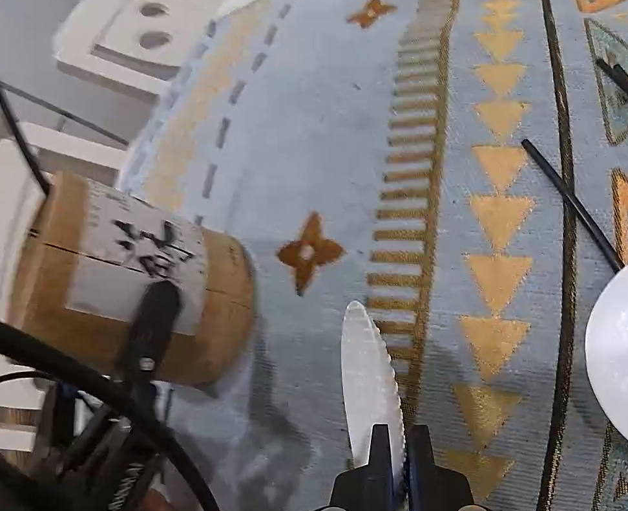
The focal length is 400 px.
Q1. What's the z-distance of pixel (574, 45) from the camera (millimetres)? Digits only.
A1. 156

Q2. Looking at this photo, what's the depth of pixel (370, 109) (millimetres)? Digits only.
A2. 216

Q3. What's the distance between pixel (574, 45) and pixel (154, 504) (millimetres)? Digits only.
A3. 325

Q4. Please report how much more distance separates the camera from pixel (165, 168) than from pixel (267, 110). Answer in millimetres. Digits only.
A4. 59

